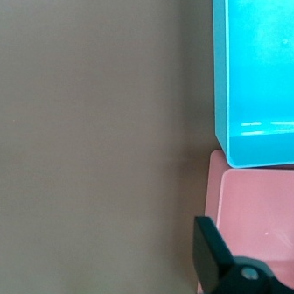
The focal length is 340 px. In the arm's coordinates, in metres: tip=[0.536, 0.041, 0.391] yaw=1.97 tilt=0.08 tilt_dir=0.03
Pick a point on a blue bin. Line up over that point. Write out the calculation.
Blue bin: at (293, 37)
Going straight down, the gripper lands at: (115, 98)
Gap right in the picture ≈ 0.256 m
Gap up in the picture ≈ 0.087 m
Picture right, in the arm's axes = (cos(yaw), sin(yaw)) = (cos(1.97), sin(1.97)) = (-0.389, 0.921)
Picture up, in the arm's axes = (-sin(yaw), cos(yaw)) = (-0.921, -0.389)
Move = gap right × picture right + gap up × picture up = 0.256 × (-0.389, 0.921) + 0.087 × (-0.921, -0.389) = (-0.180, 0.202) m
Target = tip + move = (0.536, 0.041) + (-0.180, 0.202) = (0.356, 0.243) m
Distance to move = √((-0.180)² + 0.202²) = 0.271 m
Lined up to begin with (within 0.02 m)? 0.271 ≥ 0.02, so no
